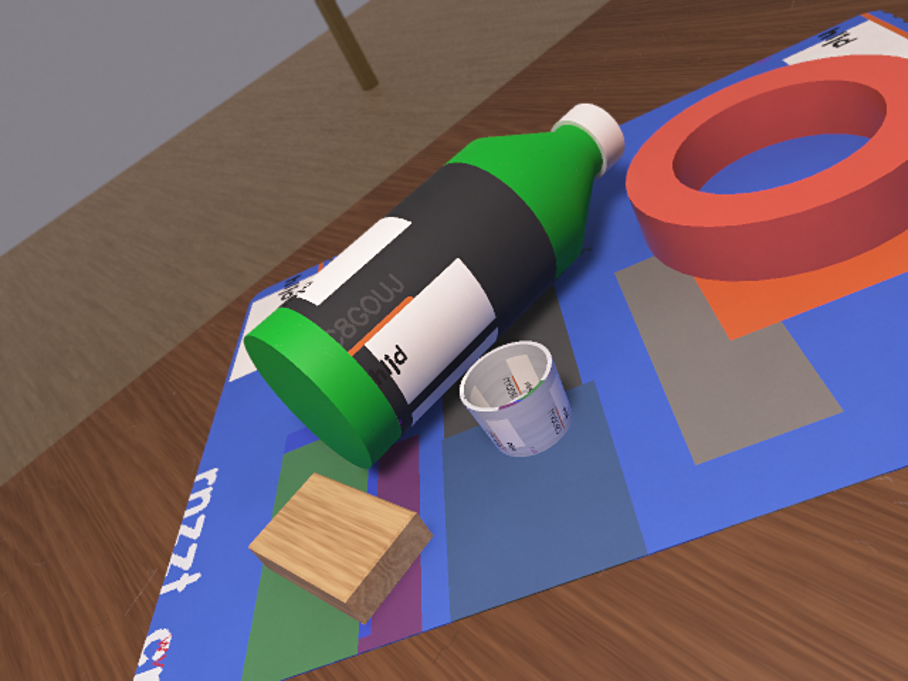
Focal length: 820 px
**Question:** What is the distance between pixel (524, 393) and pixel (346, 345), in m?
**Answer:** 0.065 m

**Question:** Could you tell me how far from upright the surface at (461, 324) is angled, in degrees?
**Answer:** 1°

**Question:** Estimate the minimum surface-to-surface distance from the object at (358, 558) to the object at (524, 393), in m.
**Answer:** 0.036 m

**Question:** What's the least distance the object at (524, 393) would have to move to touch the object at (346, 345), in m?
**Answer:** 0.012 m

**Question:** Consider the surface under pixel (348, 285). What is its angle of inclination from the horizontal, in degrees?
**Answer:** 22°

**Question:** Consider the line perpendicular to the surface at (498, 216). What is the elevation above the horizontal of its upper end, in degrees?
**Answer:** 34°

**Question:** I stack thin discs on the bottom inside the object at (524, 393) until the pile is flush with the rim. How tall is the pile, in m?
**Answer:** 0.020 m

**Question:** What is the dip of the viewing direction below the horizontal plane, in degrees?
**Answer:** 31°

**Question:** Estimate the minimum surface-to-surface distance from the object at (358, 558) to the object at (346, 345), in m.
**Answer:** 0.011 m

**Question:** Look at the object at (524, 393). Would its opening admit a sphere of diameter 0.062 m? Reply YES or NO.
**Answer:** NO

